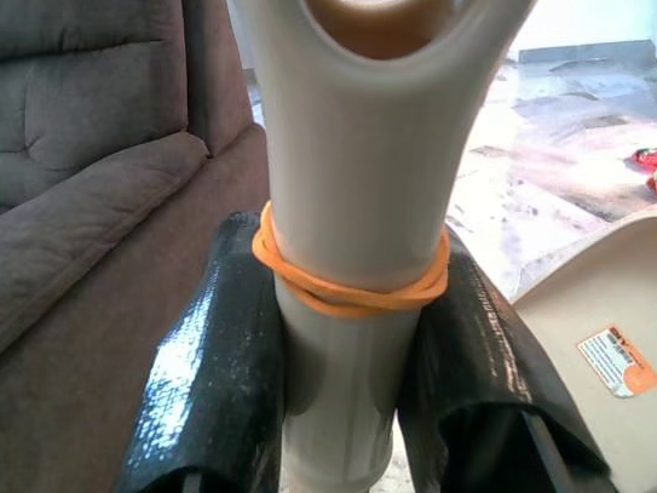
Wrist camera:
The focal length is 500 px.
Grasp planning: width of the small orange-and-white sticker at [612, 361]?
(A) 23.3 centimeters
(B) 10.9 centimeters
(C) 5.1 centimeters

C

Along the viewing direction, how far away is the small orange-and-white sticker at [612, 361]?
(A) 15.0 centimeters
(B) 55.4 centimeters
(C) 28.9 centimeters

B

